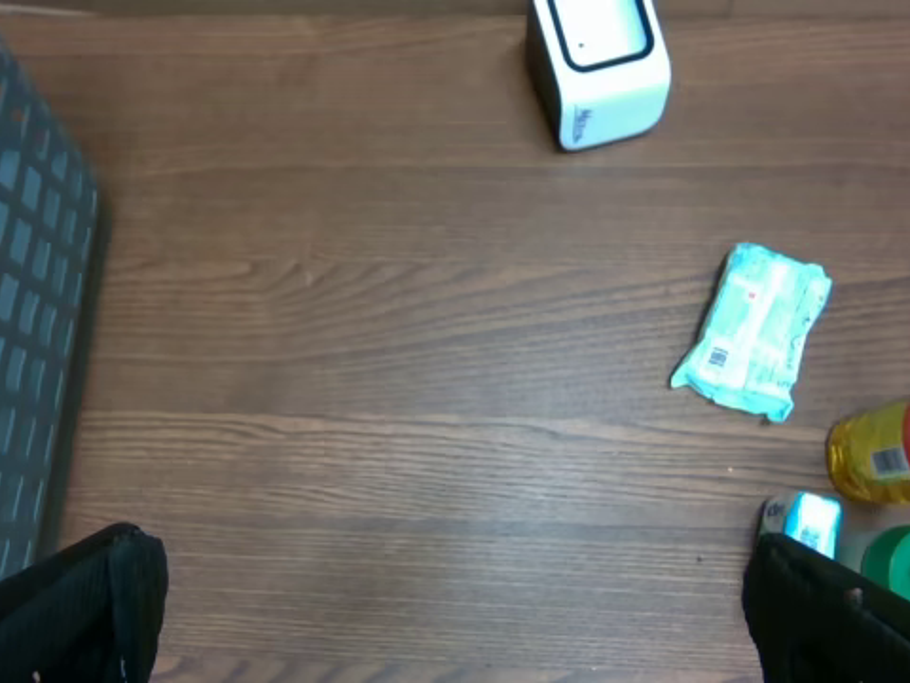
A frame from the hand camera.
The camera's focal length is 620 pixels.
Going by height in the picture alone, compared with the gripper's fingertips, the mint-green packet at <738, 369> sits higher.
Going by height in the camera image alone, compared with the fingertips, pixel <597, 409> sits higher.
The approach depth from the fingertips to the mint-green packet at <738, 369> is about 0.307 metres.
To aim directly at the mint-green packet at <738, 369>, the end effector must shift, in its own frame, down.
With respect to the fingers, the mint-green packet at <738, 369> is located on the right.
